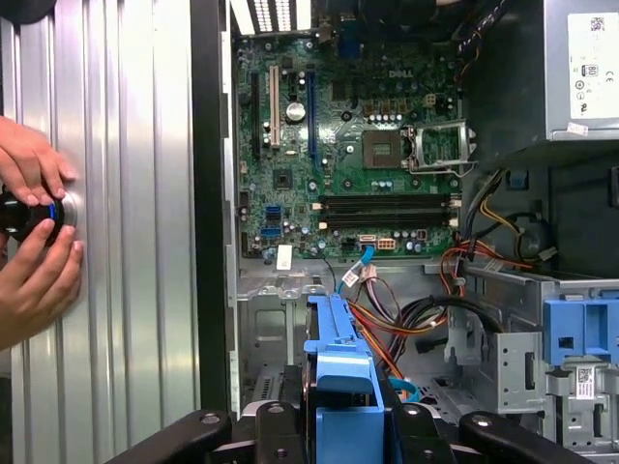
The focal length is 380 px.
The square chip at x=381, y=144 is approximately 4.1 cm in width.
